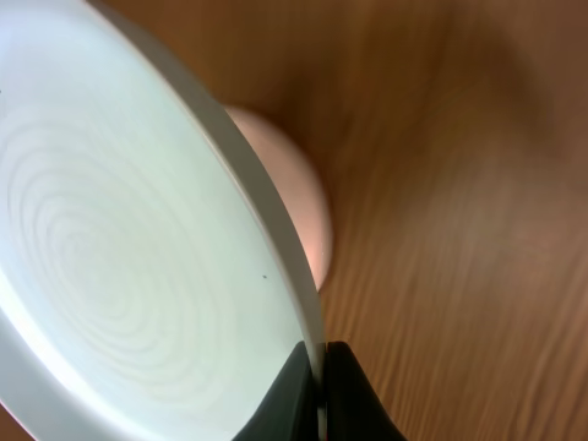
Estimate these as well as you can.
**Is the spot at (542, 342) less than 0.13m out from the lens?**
no

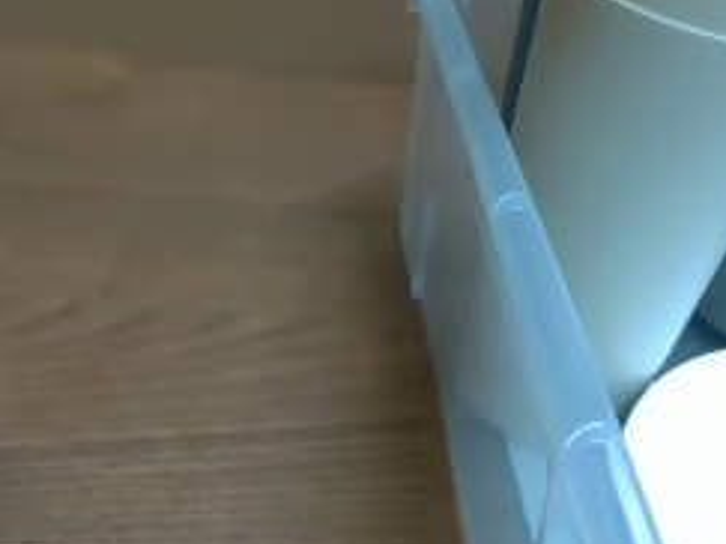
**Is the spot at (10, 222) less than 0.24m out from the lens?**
no

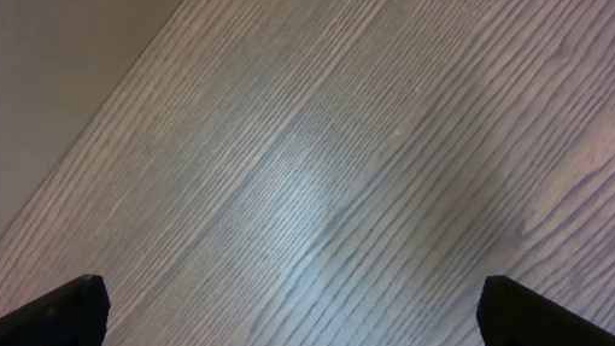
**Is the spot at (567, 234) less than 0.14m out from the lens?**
no

